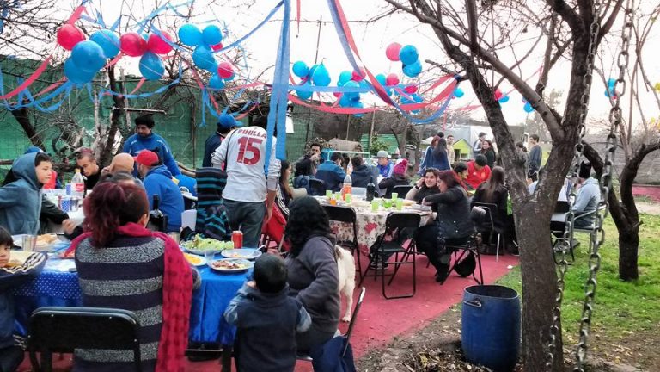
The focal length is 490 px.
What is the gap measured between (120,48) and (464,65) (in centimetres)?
376

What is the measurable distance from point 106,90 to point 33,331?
19.3 feet

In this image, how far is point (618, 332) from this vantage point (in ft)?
14.5

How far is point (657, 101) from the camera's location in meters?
4.07

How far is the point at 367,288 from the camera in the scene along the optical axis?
18.2ft

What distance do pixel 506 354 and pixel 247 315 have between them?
210 cm

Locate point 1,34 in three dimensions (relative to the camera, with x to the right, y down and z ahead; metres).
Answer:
(-4.06, -1.88, 6.00)

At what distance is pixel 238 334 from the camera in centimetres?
246

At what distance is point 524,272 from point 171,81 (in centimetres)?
657

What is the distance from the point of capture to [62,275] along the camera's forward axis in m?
2.59

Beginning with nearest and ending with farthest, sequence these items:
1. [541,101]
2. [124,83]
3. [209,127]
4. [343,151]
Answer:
[541,101] < [124,83] < [209,127] < [343,151]

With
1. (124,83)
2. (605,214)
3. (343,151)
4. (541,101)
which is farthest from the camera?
(343,151)

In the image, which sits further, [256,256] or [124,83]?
[124,83]

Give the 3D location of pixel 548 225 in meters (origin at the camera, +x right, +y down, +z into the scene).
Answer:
(1.40, 0.25, 3.11)

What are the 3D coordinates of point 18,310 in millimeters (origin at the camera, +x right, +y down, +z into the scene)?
(-1737, 692, 2707)

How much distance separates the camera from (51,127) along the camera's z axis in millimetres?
8219

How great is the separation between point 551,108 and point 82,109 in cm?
855

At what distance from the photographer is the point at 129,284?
2.09 meters

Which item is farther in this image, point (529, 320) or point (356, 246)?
point (356, 246)

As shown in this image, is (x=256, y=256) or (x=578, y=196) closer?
(x=256, y=256)

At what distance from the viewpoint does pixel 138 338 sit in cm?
199

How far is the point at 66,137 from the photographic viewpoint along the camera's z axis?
27.2 ft

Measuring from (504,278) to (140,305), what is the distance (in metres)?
5.13
